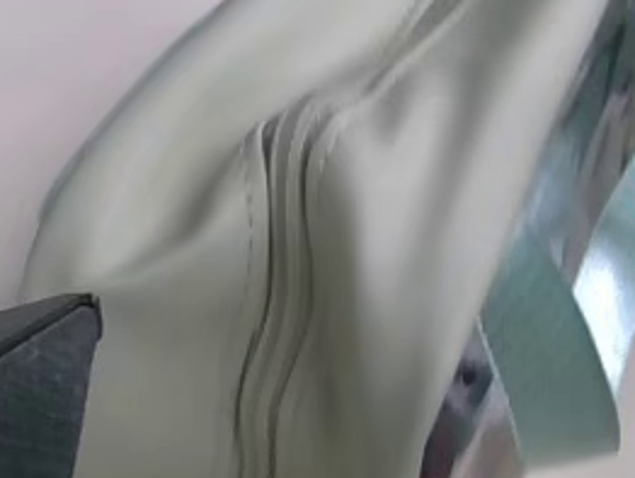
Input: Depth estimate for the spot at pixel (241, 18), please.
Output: 18.2 cm
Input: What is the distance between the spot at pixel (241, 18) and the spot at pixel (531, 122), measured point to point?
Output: 5.9 cm
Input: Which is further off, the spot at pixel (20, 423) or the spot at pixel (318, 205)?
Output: the spot at pixel (318, 205)
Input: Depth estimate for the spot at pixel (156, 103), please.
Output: 16.4 cm
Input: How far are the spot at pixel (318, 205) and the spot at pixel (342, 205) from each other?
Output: 0.4 cm
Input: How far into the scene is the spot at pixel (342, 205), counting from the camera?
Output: 13.8 cm
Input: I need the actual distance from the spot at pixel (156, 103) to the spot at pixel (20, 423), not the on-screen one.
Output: 9.3 cm
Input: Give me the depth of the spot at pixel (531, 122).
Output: 15.9 cm
